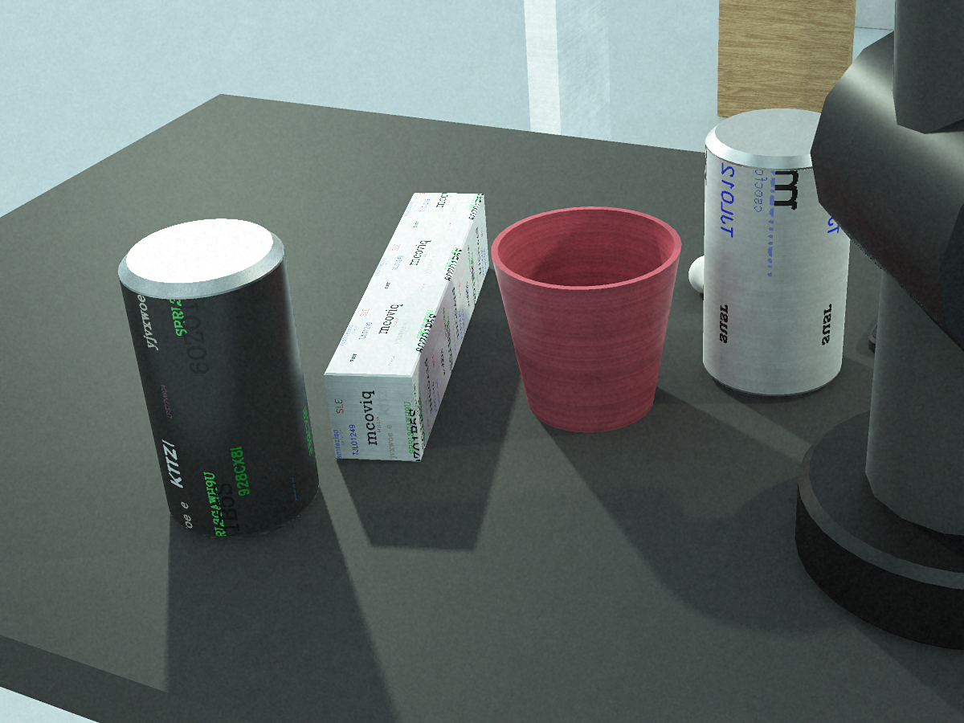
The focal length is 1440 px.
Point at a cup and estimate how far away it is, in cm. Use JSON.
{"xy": [588, 329], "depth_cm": 62.3}
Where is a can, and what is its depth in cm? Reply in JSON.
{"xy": [222, 376], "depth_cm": 56.4}
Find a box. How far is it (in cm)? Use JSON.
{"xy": [408, 330], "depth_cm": 66.2}
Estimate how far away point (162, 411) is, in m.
0.580
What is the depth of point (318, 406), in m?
0.697
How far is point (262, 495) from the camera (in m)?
0.596
